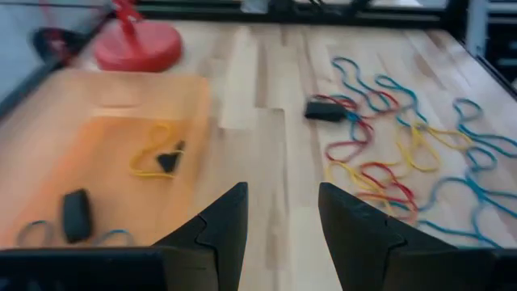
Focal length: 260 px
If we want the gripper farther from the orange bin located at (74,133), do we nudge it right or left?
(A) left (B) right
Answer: B
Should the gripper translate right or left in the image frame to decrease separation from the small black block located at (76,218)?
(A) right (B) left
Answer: B
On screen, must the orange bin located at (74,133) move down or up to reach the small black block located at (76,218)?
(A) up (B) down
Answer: B
